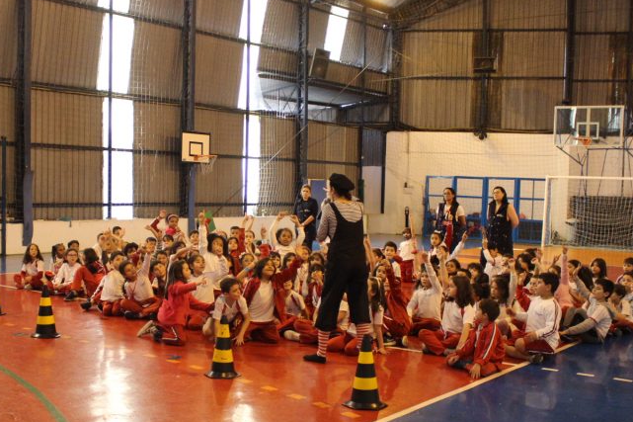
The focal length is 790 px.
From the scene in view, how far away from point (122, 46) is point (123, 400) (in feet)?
58.8

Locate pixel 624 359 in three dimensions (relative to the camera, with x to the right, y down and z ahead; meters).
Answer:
(3.43, 1.66, 9.05)

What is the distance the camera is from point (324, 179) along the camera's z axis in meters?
30.8

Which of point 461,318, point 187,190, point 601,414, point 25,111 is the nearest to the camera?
point 601,414

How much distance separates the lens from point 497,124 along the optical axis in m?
31.6

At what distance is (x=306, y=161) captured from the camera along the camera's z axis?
29361 millimetres

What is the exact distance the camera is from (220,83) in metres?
26.0

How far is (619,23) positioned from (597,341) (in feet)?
77.2

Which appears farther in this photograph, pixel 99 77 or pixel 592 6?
pixel 592 6

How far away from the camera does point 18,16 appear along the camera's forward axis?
20.1 metres

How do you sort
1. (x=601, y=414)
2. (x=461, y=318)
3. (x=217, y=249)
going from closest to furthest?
1. (x=601, y=414)
2. (x=461, y=318)
3. (x=217, y=249)

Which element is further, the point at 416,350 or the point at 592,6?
the point at 592,6

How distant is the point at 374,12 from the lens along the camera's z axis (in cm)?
3222

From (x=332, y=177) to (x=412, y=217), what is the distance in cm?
2488

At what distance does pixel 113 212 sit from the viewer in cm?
2287

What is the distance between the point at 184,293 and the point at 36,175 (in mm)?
13233

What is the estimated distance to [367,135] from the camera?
109ft

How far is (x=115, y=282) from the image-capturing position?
10.9 m

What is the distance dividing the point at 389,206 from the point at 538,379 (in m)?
25.2

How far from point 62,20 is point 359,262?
16.4 meters

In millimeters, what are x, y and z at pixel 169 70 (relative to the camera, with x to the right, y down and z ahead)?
(-4503, -4282, 24151)

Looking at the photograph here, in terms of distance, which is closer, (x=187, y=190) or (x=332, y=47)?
(x=187, y=190)

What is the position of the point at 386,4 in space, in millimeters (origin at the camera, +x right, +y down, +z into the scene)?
(2768, -8233, 32318)
